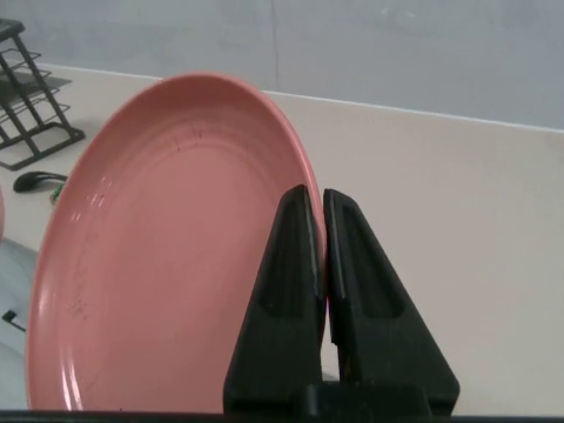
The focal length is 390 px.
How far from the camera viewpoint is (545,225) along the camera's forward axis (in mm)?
510

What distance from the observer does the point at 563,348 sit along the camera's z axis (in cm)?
36.6

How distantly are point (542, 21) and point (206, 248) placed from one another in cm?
70.2

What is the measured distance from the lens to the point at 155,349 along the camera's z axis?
162mm

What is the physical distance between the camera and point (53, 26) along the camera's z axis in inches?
42.87

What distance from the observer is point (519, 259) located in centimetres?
46.4

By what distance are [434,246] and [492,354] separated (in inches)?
6.10

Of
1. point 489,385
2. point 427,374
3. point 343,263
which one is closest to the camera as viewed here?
point 427,374

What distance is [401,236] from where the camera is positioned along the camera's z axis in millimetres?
502

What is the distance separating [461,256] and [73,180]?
17.07 inches

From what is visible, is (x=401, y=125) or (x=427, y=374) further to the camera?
(x=401, y=125)

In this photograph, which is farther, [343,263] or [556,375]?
[556,375]

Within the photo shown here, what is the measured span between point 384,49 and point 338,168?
0.881 ft

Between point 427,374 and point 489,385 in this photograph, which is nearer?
point 427,374

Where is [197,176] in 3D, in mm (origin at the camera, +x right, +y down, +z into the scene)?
(-38, -16, 171)

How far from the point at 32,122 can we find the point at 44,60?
0.475 meters

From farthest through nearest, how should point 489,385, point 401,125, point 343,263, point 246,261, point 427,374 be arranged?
point 401,125 → point 489,385 → point 246,261 → point 343,263 → point 427,374

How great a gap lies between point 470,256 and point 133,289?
420mm

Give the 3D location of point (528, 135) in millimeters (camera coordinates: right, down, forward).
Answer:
(429, -133, 658)

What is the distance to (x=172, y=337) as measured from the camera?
15.9 centimetres

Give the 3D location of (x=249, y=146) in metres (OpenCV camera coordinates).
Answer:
(-0.013, -0.026, 0.155)

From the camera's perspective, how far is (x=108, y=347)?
178 millimetres

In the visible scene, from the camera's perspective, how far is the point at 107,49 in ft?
3.426
